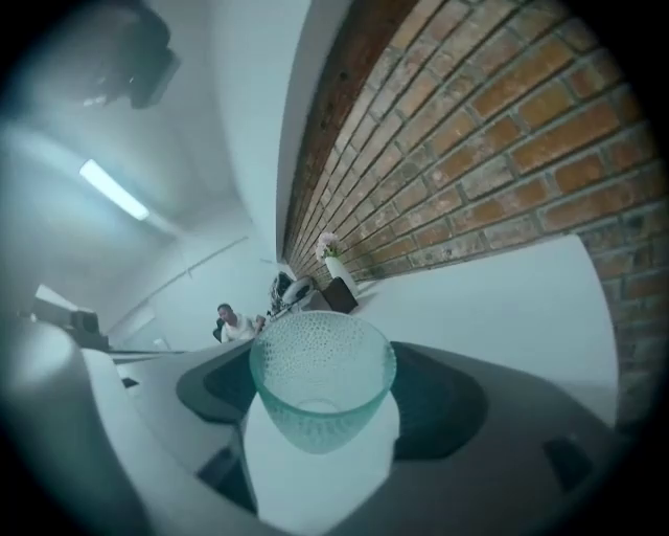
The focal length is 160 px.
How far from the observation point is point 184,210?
7.008 feet

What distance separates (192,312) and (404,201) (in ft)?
9.945

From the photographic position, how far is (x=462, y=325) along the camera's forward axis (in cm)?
18.5

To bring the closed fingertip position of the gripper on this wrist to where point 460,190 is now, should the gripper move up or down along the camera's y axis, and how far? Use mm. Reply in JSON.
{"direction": "up", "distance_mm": 218}

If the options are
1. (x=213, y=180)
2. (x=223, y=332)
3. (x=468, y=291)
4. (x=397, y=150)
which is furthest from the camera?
(x=213, y=180)

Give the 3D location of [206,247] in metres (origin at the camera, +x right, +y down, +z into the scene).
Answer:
(-2.039, -0.318, 2.257)

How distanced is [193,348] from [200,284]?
41.33 inches

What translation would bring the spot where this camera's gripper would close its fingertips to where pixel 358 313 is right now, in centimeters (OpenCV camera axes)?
(9.8, 9.3, 36.9)

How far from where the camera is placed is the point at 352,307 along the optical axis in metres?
0.531

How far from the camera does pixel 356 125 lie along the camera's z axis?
1.229 ft

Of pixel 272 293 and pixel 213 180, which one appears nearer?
pixel 272 293

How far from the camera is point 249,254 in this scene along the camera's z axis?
2440 millimetres

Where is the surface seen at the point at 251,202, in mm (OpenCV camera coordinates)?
(-889, -739, 1650)

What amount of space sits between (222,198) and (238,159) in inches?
66.82

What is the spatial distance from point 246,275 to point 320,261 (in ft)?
6.947

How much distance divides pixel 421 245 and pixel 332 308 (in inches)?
13.06

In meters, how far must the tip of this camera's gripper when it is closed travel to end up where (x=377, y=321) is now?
0.293

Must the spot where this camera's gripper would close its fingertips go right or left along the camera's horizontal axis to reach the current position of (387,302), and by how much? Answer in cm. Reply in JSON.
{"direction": "right", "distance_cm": 17.3}

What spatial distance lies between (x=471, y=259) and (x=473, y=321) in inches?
8.70

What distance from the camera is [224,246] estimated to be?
2.344 metres

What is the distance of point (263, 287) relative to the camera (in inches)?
95.28

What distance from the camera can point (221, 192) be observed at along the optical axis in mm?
2382

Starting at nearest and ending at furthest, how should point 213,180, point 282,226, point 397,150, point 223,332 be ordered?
point 397,150 < point 282,226 < point 223,332 < point 213,180

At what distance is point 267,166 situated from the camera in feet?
2.414

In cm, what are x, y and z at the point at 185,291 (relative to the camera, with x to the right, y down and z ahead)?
(-233.1, 40.6, 204.9)

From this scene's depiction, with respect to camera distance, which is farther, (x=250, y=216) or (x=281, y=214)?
(x=250, y=216)

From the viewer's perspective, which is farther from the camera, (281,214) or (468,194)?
(281,214)
